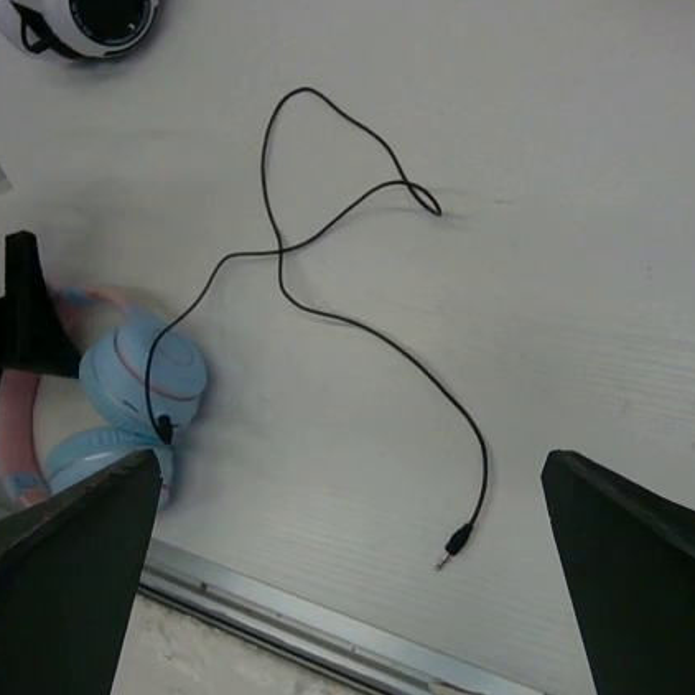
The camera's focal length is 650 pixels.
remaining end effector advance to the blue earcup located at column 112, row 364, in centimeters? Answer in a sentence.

Only counting the approach direction, the blue earcup located at column 112, row 364 is forward of the fingertip plane by 19 centimeters.

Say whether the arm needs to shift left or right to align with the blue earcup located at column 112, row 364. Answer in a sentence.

Compared with the jaws, the blue earcup located at column 112, row 364 is off to the left.

